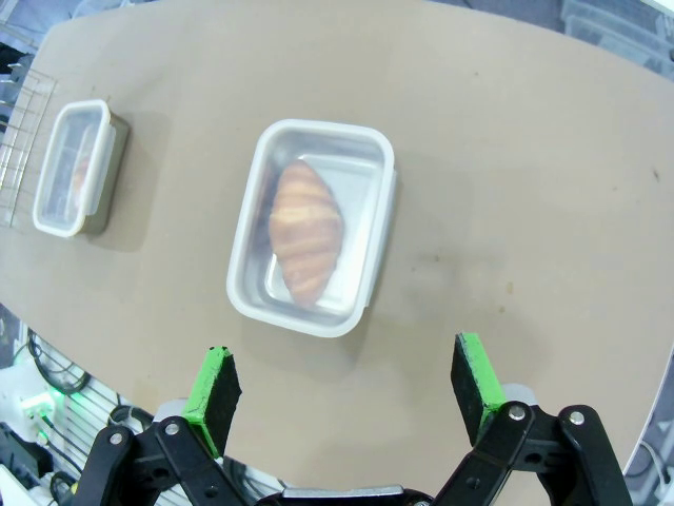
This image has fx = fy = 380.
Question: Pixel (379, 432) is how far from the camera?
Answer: About 0.373m from the camera.

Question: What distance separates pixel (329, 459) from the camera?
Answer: Close to 0.383m.

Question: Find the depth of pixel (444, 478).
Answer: It's about 0.354m away.

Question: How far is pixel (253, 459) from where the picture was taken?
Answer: 0.403m from the camera.

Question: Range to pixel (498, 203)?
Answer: Estimated at 0.357m.

